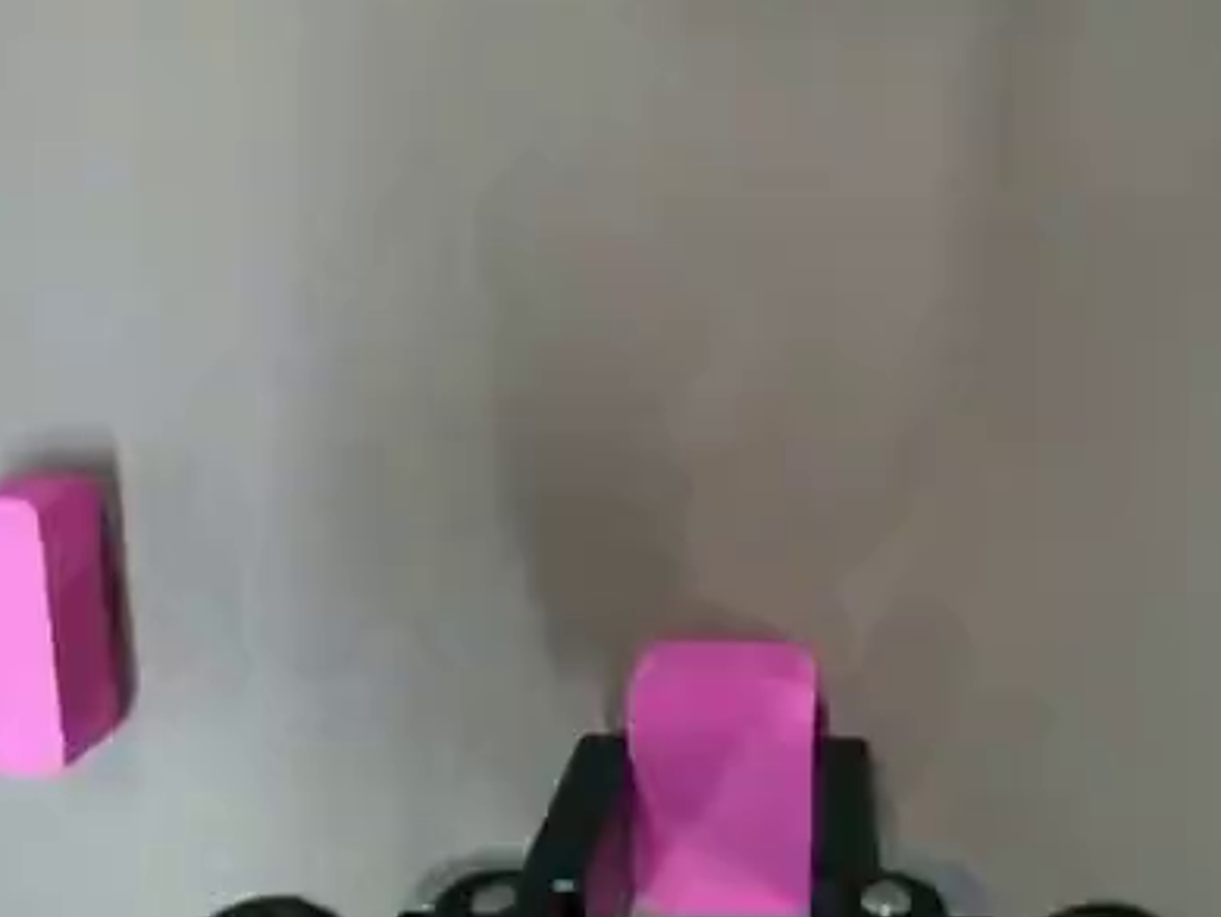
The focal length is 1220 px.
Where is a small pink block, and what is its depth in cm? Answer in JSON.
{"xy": [17, 546], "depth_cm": 15.1}
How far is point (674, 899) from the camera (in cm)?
15.2
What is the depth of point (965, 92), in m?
0.144
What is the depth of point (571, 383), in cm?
15.4
